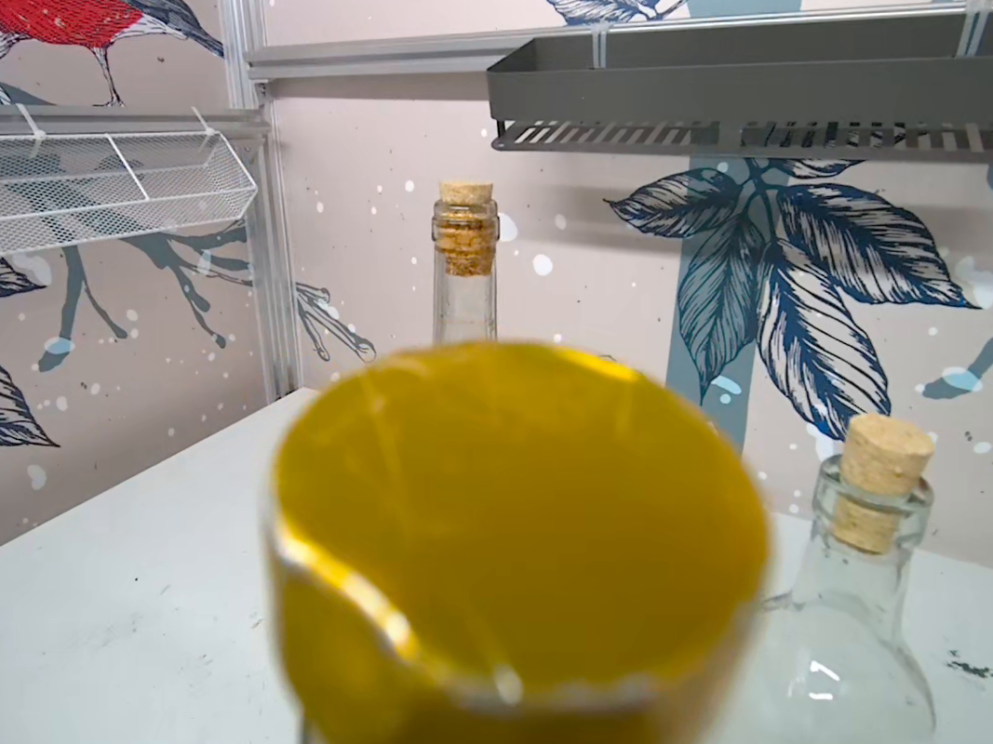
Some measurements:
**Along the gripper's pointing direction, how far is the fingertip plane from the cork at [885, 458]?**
0.089 m.

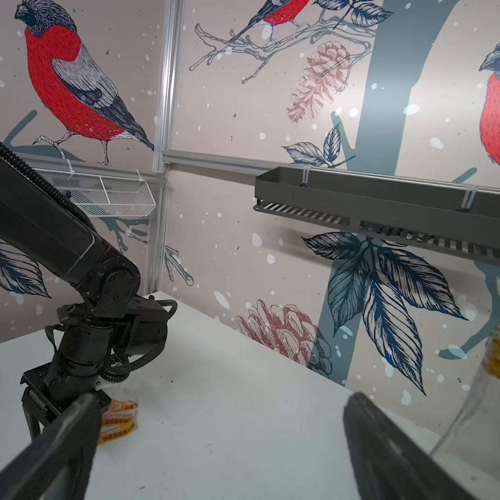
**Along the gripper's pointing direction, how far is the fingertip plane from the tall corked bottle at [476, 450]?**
0.045 m.

